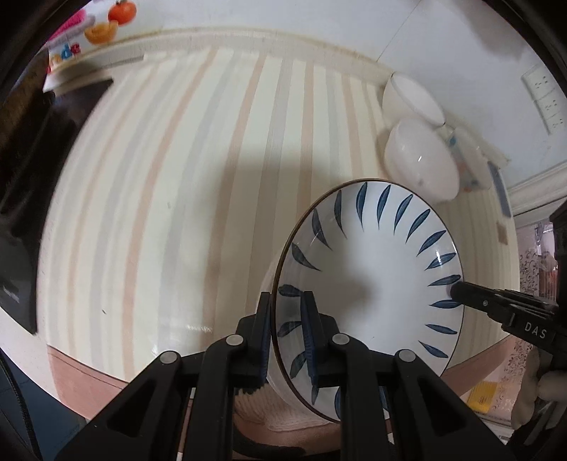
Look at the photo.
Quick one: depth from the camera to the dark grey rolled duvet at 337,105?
No dark grey rolled duvet visible.
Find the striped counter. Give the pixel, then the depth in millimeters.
177,177, 210 millimetres
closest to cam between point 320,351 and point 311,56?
Point 320,351.
